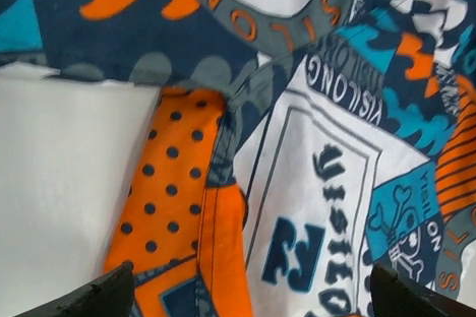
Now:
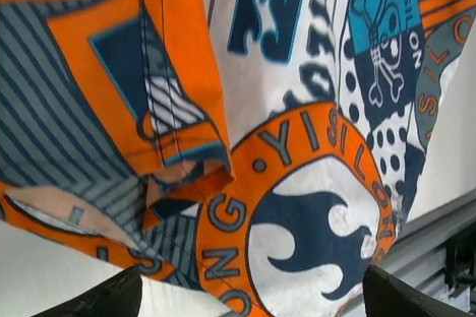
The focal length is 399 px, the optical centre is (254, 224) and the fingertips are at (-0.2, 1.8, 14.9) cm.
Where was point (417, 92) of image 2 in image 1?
[437, 272]
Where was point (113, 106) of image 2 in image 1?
out of view
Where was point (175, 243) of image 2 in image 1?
out of view
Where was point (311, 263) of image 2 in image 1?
out of view
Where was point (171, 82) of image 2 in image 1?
out of view
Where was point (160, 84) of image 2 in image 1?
out of view
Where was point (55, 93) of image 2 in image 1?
out of view
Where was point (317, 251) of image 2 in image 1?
out of view
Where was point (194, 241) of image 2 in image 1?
out of view
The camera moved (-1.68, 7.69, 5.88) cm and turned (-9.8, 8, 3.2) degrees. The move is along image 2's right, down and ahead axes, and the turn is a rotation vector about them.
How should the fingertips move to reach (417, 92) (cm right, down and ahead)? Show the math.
Match in image 1: (437, 272)
Lens distortion: small
Without the rotation = (437, 272) rotated by (9.8, -8, -3.2) degrees = (373, 195)
Disparity in y = 195 - 92 = 103 px
Pixels from centre = 195 - 224 = -29 px
Depth = (focal length * move down - pixels from centre * move ahead) / disparity = (399 * 7.69 - (-29) * 5.88) / 103 = (3068.31 - (-170.52)) / 103 = 3238.83 / 103 = 31.4 cm
Right of the camera ~ 13.0 cm
Down from the camera ~ -10.5 cm
From the fingertips = (right, down, depth) - fingertips = (13.0, -10.5, 31.4) - (-0.2, 1.8, 14.9) = (13.2, -12.3, 16.5) cm
Between the fingers? no
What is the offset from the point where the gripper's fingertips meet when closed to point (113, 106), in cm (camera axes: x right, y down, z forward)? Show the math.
Match in image 1: out of view, so can't triangulate
Estimated depth ~ 15.1 cm
Right of the camera = (x - centre x) * depth / focal length = (113 - 254) * 15.1 / 399 = -5.3 cm
Down from the camera = (y - centre y) * depth / focal length = (106 - 224) * 15.1 / 399 = -4.5 cm
From the fingertips = (right, down, depth) - fingertips = (-5.3, -4.5, 15.1) - (-0.2, 1.8, 14.9) = (-5.1, -6.3, 0.2) cm
Between the fingers? no
